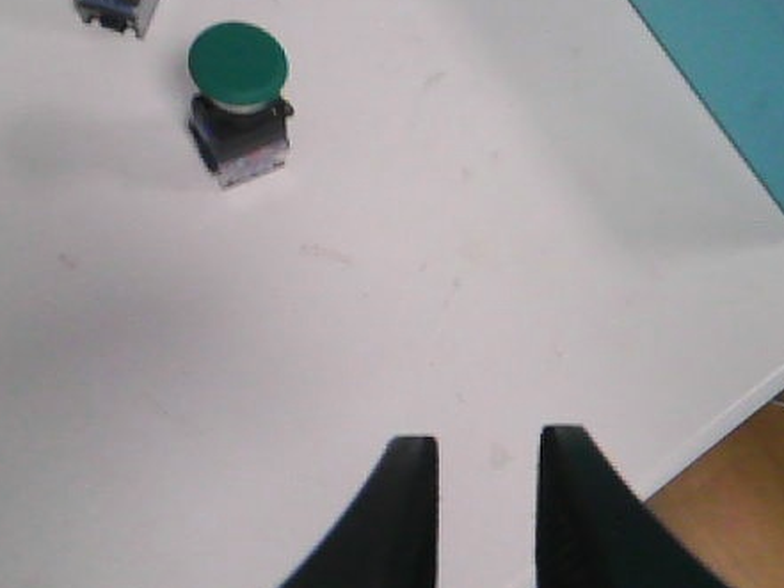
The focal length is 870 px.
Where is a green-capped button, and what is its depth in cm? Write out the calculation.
Position in the image: (237, 64)
Opposite edges: (189, 63), (287, 63)
Size in the image = 287 - 189 = 98 px
Actual size ≈ 3.8 cm
Depth = focal length × actual size / size in the image = 870 × 3.8 / 98 = 33.7 cm
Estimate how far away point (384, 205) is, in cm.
43.3
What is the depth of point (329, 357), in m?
0.400
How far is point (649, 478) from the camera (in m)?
0.418
